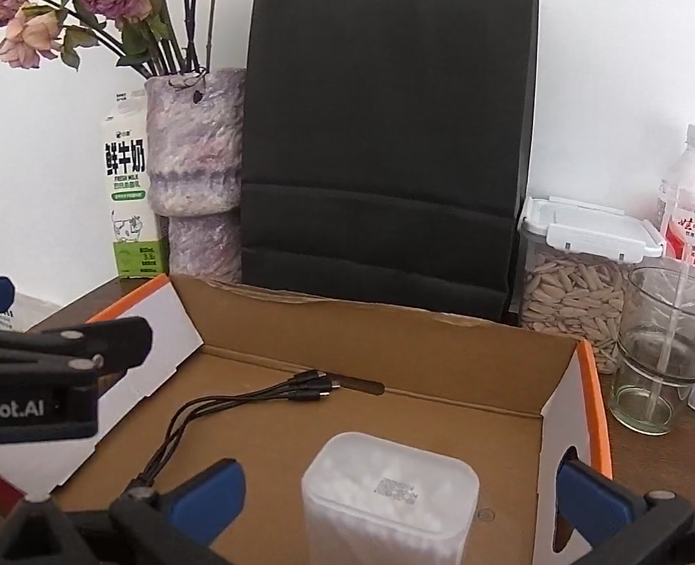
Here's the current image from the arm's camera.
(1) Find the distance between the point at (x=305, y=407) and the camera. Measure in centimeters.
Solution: 33.6 centimeters
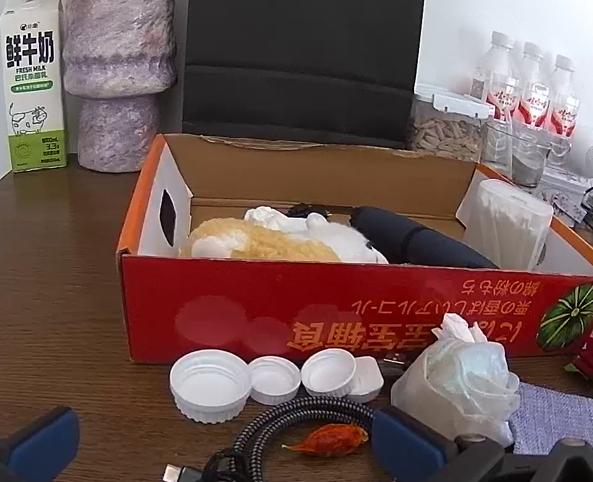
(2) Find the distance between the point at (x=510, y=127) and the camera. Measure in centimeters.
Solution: 52.6 centimeters
